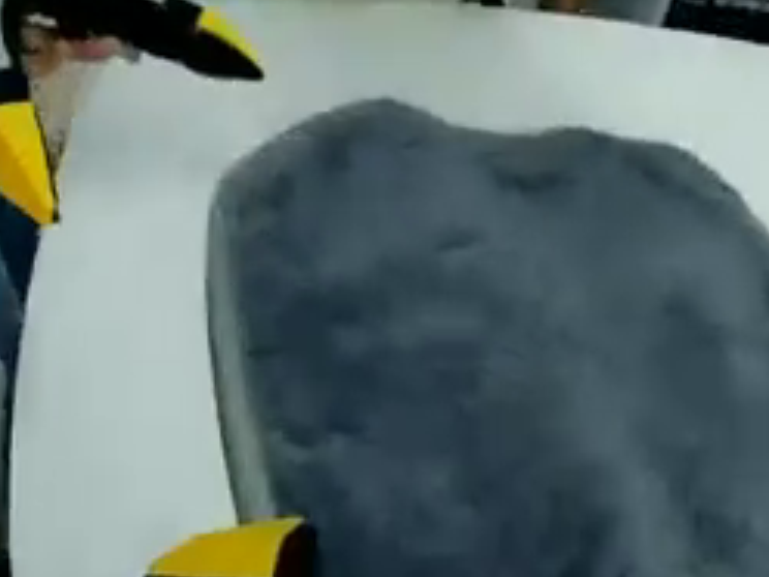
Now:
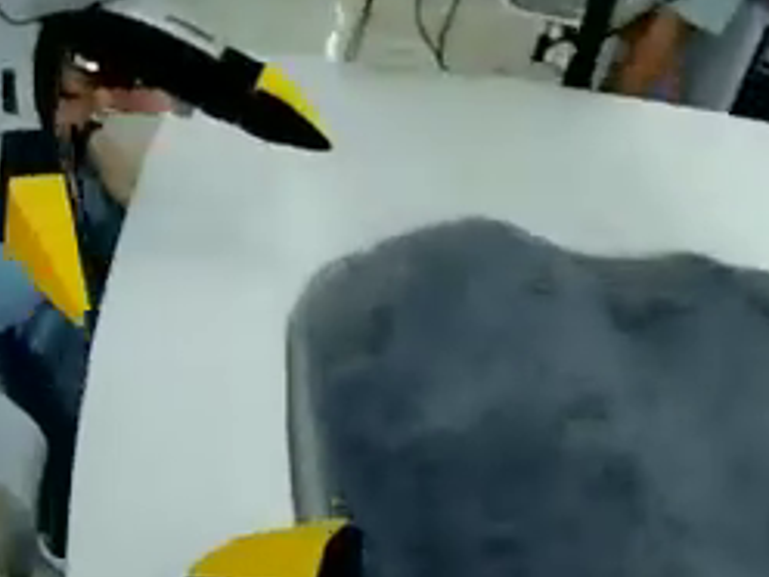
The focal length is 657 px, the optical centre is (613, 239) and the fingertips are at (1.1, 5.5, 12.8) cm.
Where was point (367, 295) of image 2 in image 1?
[274, 165]
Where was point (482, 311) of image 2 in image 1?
[376, 173]
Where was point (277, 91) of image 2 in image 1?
[215, 30]
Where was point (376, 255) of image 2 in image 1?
[284, 136]
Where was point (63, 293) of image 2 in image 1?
[37, 203]
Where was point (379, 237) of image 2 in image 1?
[291, 124]
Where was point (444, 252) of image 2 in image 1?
[343, 127]
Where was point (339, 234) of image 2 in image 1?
[258, 132]
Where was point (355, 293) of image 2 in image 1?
[264, 165]
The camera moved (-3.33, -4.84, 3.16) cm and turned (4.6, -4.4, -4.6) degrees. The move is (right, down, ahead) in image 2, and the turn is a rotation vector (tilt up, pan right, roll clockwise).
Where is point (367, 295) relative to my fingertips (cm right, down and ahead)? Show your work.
In image 1: (274, 165)
Lens distortion: too large to triangulate
Depth ≈ 29.5 cm
Right of the camera ≈ -11.6 cm
Down from the camera ≈ 2.6 cm
From the fingertips = (right, down, depth) - fingertips = (-11.6, 2.6, 29.5) - (1.1, 5.5, 12.8) = (-12.7, -2.9, 16.7) cm
Between the fingers? no
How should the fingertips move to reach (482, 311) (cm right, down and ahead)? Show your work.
In image 1: (376, 173)
Lens distortion: small
Without the rotation = (376, 173) rotated by (-4.6, 4.4, 4.6) degrees = (436, 211)
Disparity in y = 211 - 311 = -100 px
Pixels from centre = 211 - 239 = -28 px
Depth = (focal length · move down - pixels from centre · move ahead) / disparity = (657 · (-4.84) - (-28) · 3.16) / (-100) = (-3179.88 - (-88.48)) / (-100) = -3091.4 / (-100) = 30.9 cm
Right of the camera = (x - centre x) · depth / focal length = (482 - 613) · 30.9 / 657 = -6.2 cm
Down from the camera = (y - centre y) · depth / focal length = (311 - 239) · 30.9 / 657 = 3.4 cm
From the fingertips = (right, down, depth) - fingertips = (-6.2, 3.4, 30.9) - (1.1, 5.5, 12.8) = (-7.3, -2.1, 18.1) cm
Between the fingers? no
